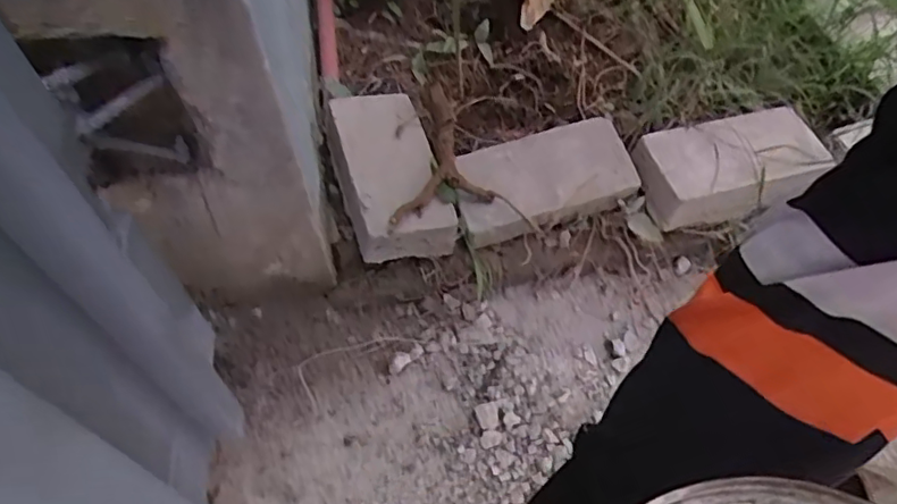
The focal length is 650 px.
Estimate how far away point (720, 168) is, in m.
0.640
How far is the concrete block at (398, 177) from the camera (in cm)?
65.9
